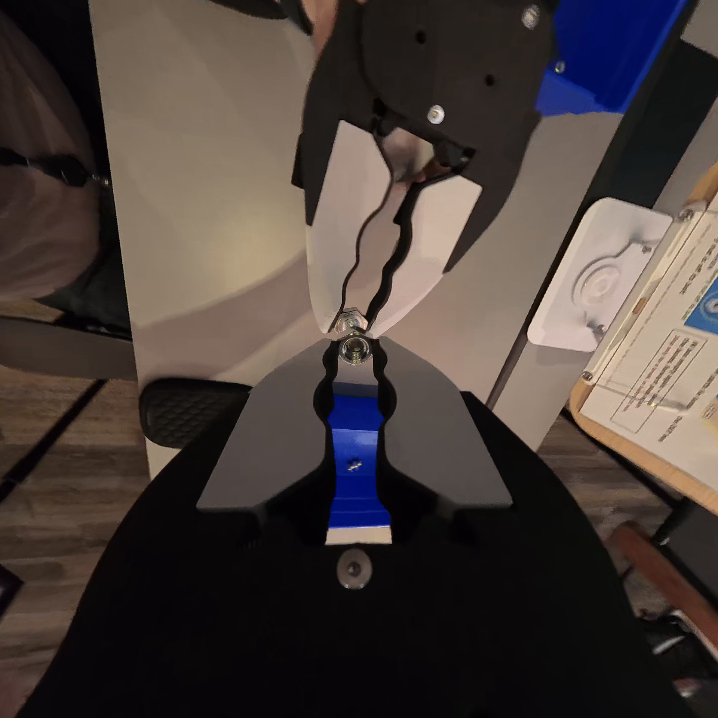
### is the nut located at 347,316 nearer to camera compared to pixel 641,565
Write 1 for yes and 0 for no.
1

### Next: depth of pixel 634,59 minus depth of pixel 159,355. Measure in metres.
-0.147 m

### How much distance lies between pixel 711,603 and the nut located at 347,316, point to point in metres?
1.058 m

